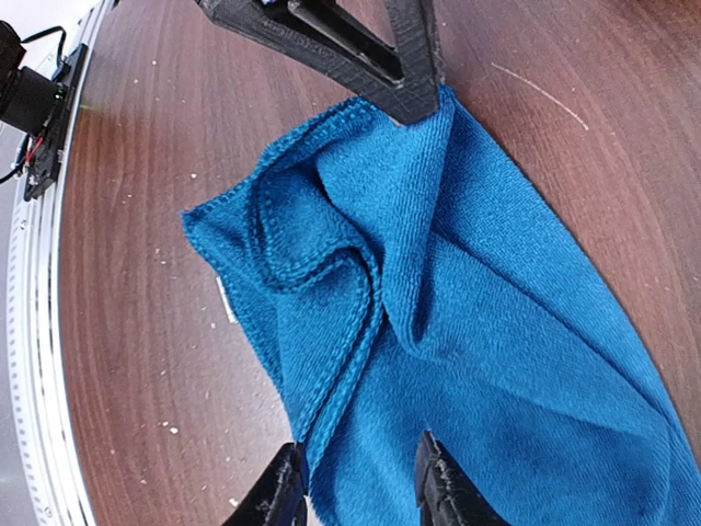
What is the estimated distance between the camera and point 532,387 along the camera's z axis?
0.354ft

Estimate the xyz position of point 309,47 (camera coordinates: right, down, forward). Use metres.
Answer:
(-0.014, -0.065, 0.101)

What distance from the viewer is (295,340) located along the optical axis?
13.5 cm

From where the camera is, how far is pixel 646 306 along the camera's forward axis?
0.112 m

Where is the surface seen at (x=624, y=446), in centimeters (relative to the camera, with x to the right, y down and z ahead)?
(9.8, 6.7, 9.8)

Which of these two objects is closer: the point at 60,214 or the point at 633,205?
the point at 633,205

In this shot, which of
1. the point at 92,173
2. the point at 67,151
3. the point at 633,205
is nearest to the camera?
the point at 633,205

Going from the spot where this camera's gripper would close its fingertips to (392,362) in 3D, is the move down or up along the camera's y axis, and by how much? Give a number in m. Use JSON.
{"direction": "up", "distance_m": 0.018}

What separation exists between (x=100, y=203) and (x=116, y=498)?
210 mm

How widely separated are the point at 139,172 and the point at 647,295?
11.34 inches

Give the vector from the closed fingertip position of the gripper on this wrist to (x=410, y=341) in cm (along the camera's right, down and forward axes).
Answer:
(1.6, -2.8, 2.8)

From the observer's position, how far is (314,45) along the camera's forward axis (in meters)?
0.100

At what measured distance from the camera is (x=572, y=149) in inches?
5.22

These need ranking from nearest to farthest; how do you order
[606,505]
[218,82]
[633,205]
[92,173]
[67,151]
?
[606,505] → [633,205] → [218,82] → [92,173] → [67,151]

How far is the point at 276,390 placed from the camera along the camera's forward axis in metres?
0.155

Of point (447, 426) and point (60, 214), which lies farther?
point (60, 214)

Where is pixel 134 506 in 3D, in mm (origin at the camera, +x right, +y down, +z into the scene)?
(-141, 157, 171)

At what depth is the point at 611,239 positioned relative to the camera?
0.122 m

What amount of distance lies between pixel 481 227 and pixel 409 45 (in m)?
0.071

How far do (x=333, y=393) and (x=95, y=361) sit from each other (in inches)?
7.22

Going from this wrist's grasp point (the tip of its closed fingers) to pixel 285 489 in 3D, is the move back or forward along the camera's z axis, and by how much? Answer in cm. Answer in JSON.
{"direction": "back", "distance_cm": 1.9}

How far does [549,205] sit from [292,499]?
13.4cm

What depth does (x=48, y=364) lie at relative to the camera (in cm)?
22.3

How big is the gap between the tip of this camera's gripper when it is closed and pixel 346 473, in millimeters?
44

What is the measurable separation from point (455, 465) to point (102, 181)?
11.33 inches

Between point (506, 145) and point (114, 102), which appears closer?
point (506, 145)

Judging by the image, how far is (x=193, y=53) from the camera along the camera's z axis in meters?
0.227
